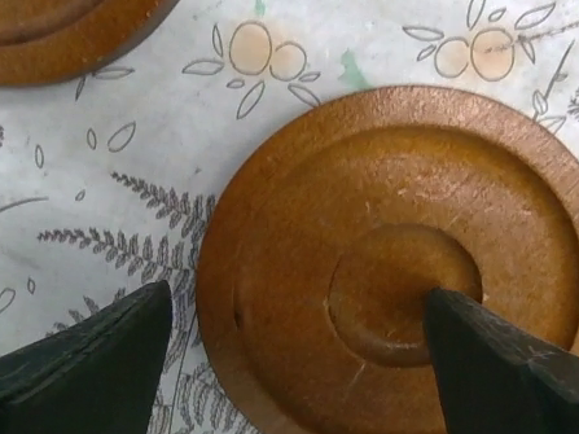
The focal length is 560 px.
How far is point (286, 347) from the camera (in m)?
0.152
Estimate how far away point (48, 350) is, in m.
0.096
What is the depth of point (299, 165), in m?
0.138
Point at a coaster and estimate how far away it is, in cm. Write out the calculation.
Pixel: (411, 194)
Edges: (236, 405), (564, 147)
Size in the image = √((564 - 236)² + (405 - 147)²) = 417 px
Physical size ≈ 10.8 cm
Depth = focal length · physical size / size in the image = 560 · 10.8 / 417 = 14.5 cm
